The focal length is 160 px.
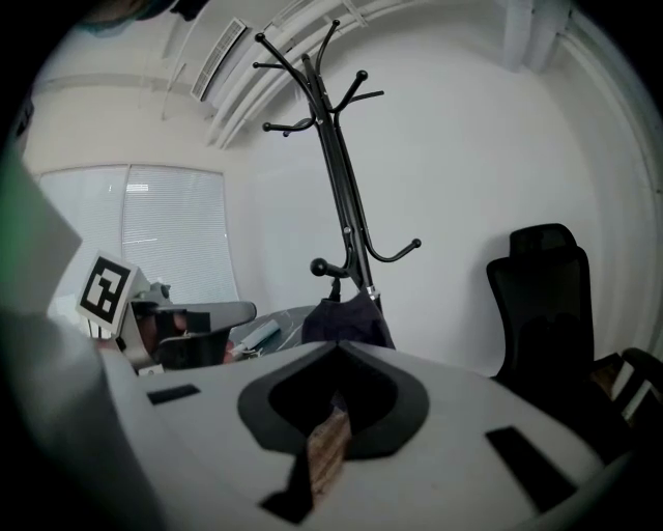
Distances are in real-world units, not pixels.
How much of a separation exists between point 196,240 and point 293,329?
140.3 cm

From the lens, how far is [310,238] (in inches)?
46.77

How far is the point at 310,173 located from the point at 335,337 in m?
1.233

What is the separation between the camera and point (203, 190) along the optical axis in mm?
1350

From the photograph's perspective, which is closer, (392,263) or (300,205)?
(392,263)

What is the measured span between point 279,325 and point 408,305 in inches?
31.96

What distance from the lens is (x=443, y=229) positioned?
2.254ft

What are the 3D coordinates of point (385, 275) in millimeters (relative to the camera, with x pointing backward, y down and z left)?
(-899, 71, -305)

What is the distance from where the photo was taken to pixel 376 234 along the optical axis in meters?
0.893

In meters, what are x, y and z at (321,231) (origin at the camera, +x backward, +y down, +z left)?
(-1.122, -0.230, 0.093)

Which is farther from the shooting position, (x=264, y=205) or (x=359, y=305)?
(x=264, y=205)

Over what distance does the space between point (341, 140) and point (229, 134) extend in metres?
2.059

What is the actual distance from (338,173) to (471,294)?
2.789 ft

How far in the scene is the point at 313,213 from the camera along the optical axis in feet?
3.751

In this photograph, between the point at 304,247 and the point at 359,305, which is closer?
the point at 359,305

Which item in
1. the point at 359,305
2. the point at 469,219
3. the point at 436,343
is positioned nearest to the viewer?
the point at 359,305

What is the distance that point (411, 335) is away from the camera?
0.847m

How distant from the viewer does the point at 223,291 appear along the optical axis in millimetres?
1435

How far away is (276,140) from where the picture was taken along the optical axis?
1.313m

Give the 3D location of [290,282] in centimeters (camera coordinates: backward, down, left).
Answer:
(-138.0, 17.4, 39.7)

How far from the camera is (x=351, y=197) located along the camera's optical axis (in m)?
0.276

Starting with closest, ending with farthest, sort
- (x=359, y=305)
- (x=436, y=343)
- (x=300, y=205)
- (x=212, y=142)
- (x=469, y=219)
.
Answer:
(x=359, y=305) → (x=469, y=219) → (x=436, y=343) → (x=300, y=205) → (x=212, y=142)

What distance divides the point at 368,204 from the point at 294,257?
0.746 metres
